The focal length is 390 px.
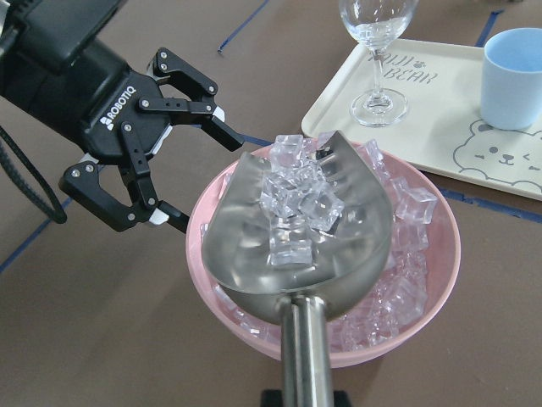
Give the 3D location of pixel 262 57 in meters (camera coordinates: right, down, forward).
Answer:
(-0.016, -0.238, 0.644)

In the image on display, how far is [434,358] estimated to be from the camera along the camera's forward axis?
1.032ft

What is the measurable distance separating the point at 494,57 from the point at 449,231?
250mm

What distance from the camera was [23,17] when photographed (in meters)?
0.223

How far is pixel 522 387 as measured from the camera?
29.0 centimetres

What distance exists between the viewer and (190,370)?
0.351 m

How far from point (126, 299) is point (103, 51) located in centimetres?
24.8

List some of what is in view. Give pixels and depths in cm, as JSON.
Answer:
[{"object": "pink bowl", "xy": [440, 289], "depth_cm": 26.0}, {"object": "light-blue cup", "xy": [512, 76], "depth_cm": 38.1}, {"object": "steel scoop", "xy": [356, 246], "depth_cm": 15.8}]

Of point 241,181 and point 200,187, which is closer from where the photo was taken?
point 241,181

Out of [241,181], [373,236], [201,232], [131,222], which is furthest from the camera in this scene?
[201,232]

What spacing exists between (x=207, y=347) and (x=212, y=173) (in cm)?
22.1

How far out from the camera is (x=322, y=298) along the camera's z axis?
0.140 m

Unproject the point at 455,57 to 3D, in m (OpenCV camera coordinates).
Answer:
(0.250, -0.198, 0.535)

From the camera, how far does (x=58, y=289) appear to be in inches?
17.26

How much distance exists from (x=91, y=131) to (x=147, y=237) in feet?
0.654

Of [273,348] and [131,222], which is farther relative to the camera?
[131,222]

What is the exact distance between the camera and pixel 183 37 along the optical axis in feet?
2.446

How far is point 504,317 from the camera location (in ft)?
1.056
